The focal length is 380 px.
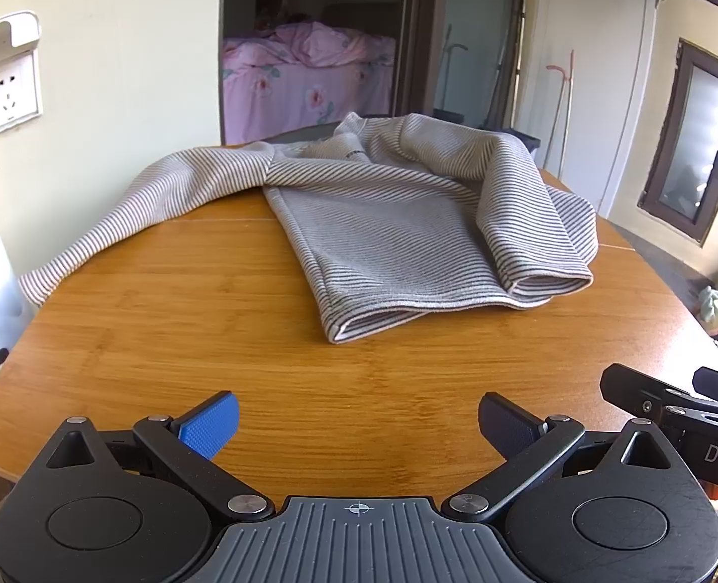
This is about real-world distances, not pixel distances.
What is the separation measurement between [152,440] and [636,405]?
0.175 metres

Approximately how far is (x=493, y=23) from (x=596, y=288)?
186.0 centimetres

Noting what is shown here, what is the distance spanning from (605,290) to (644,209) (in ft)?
5.778

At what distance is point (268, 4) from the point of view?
2.785 metres

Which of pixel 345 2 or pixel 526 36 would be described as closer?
pixel 526 36

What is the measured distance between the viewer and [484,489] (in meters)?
0.064

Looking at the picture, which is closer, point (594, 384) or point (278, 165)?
point (594, 384)

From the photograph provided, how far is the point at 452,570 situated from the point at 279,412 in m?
0.141

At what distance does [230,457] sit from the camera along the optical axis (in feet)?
0.495

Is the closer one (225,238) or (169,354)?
(169,354)

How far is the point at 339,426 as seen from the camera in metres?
0.171

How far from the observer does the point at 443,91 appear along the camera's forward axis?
175.7 cm

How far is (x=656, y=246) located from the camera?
149.3 centimetres

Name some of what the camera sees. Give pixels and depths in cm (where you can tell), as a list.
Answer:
- wooden table [255,349]: 20.5 cm
- wall socket [6,95]

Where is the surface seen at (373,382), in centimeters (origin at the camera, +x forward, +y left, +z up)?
(19.3, -0.7, -4.8)

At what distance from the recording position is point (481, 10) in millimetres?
1441

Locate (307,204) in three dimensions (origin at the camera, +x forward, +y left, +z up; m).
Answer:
(0.333, 0.047, 0.079)

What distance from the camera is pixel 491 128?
178.1cm
